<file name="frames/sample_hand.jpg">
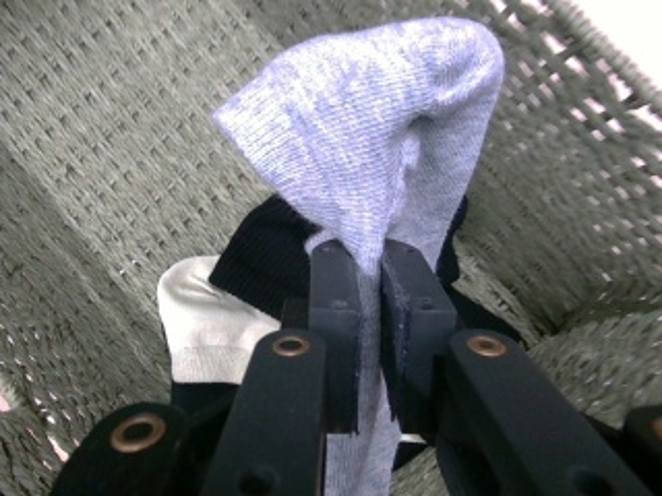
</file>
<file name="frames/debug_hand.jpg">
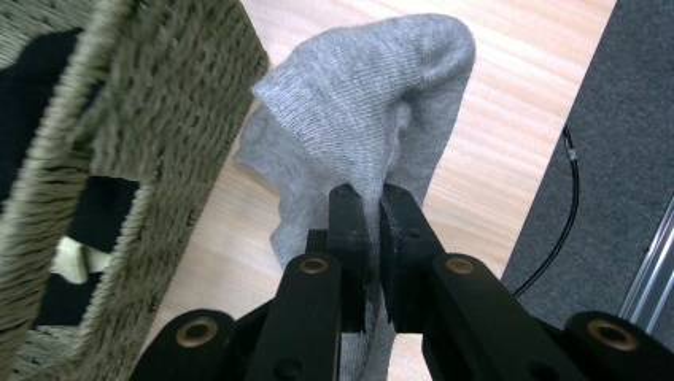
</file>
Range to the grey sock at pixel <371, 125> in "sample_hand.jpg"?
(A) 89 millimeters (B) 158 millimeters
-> (A) 89 millimeters
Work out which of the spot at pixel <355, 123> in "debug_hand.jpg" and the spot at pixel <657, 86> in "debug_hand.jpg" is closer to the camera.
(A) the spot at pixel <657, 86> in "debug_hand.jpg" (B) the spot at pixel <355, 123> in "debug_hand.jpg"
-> (B) the spot at pixel <355, 123> in "debug_hand.jpg"
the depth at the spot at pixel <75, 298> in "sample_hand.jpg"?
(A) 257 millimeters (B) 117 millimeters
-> (A) 257 millimeters
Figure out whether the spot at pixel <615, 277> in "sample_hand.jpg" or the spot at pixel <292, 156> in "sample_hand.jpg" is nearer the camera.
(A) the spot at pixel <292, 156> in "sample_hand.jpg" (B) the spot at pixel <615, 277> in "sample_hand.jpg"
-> (A) the spot at pixel <292, 156> in "sample_hand.jpg"
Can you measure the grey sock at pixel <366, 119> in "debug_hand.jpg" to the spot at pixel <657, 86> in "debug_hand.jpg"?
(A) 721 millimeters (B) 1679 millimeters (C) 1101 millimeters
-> (C) 1101 millimeters
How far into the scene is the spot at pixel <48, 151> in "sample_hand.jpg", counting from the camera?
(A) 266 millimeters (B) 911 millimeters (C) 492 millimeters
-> (A) 266 millimeters
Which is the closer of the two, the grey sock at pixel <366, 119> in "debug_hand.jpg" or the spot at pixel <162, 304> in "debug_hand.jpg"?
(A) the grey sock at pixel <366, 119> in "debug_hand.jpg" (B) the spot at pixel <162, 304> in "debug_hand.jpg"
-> (A) the grey sock at pixel <366, 119> in "debug_hand.jpg"
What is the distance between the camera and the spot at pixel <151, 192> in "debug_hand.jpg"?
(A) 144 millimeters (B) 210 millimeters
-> (A) 144 millimeters
